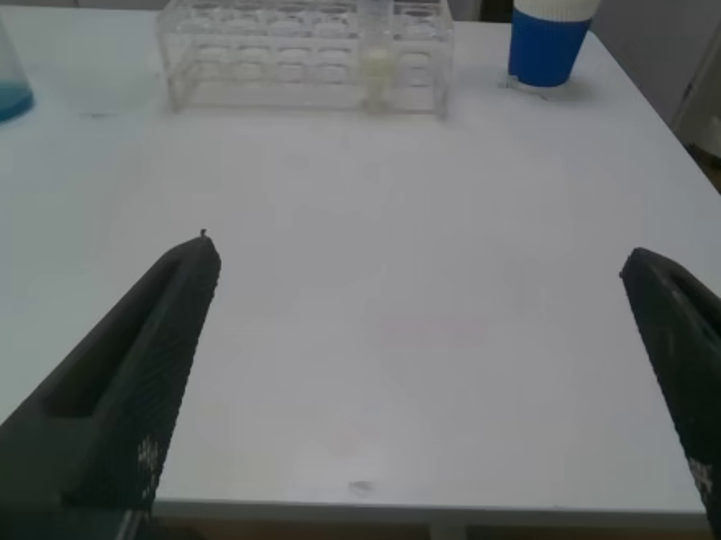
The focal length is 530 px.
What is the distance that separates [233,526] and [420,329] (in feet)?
0.44

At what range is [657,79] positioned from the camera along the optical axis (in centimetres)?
150.0

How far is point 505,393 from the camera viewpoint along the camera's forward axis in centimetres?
26.2

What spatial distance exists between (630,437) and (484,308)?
0.328 ft

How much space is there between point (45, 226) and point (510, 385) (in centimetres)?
30.9

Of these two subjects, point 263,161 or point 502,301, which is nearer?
point 502,301

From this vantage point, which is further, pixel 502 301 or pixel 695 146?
pixel 695 146

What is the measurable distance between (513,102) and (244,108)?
0.24 metres

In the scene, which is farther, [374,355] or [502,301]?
[502,301]

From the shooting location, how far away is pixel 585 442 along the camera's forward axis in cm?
24.2

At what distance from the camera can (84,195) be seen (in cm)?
37.9

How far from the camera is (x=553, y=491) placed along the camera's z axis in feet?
0.74

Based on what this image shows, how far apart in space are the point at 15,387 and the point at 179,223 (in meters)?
0.14

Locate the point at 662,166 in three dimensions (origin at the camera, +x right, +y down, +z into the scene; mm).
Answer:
(241, -83, 416)

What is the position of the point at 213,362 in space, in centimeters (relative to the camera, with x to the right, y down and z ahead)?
(-7.5, 4.8, 27.5)

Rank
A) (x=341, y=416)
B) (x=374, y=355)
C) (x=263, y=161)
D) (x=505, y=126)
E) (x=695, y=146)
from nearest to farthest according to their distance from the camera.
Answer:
(x=341, y=416) → (x=374, y=355) → (x=263, y=161) → (x=505, y=126) → (x=695, y=146)

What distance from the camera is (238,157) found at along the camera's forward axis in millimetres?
416

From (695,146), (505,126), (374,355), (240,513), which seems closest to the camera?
(240,513)

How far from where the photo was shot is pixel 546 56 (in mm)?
478

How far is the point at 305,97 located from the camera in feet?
1.57

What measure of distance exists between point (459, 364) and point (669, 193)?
0.774 ft

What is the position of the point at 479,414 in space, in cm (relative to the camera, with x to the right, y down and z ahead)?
(5.7, 7.0, 25.3)

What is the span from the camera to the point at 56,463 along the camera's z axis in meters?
0.07
